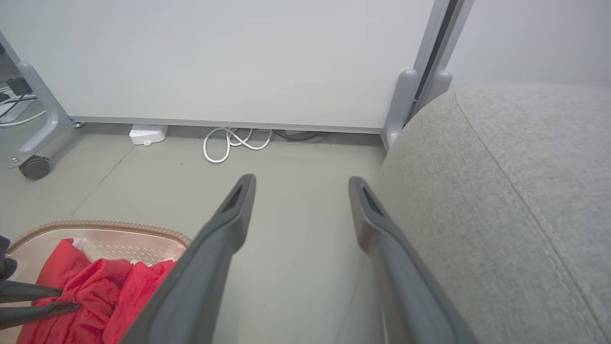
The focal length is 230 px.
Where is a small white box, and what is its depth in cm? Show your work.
Pixel: (147, 134)
Opposite edges: (129, 134), (165, 135)
Span in pixels = sqrt((165 - 129)^2 + (135 - 134)^2) = 36 px
Physical span ≈ 10.2 cm
Distance from the camera = focal length * physical span / span in pixels = 230 * 10.2 / 36 = 65.2 cm
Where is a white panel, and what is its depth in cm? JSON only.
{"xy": [238, 58], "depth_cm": 52.4}
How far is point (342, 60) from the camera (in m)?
0.52
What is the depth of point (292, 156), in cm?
67.3
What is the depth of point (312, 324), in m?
0.39
